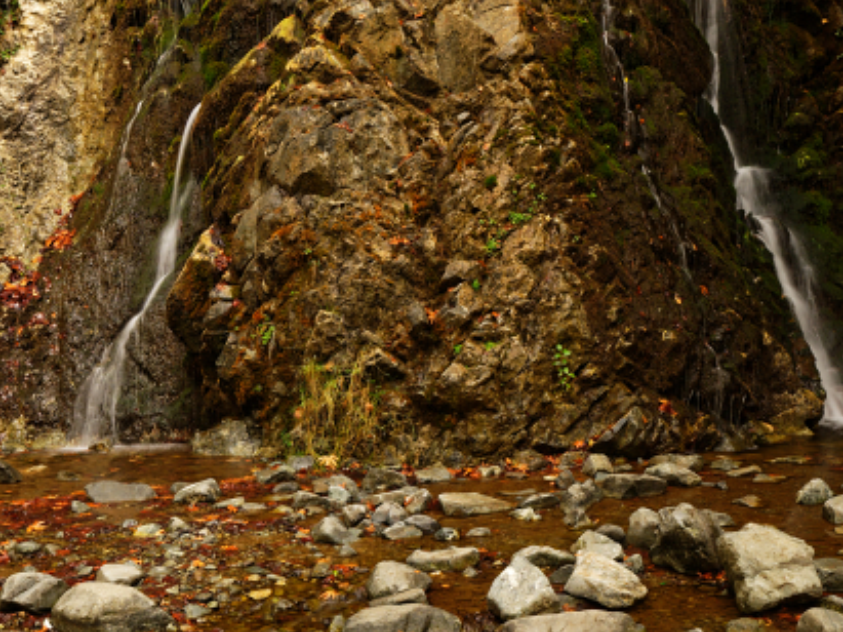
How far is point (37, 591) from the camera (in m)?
4.547
